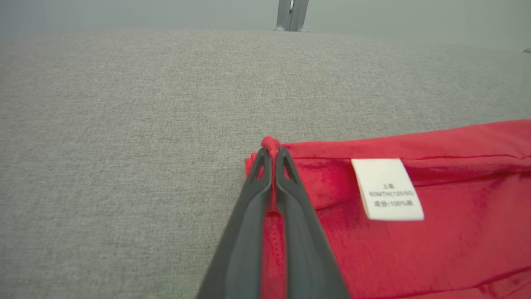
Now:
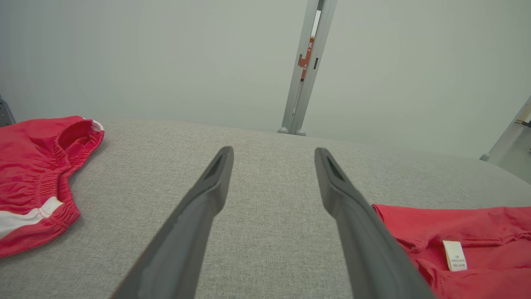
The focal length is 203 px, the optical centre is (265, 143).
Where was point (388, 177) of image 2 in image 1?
[442, 88]
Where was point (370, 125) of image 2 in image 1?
[397, 14]
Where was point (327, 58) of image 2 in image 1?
out of view
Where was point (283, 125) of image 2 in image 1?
[278, 24]
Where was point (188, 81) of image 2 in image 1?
out of view
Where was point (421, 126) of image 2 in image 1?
[463, 13]
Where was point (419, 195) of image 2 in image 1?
[489, 115]
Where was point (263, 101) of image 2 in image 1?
out of view
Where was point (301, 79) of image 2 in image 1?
out of view
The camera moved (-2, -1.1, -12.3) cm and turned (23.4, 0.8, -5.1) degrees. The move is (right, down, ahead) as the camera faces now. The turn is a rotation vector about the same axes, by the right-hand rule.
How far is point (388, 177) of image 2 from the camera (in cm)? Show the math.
Match in image 1: (442, 88)
Lens distortion: too large to triangulate
Depth ≈ 34.2 cm
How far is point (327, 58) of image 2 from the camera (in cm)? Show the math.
Match in image 1: out of view, so can't triangulate
Depth ≈ 64.9 cm
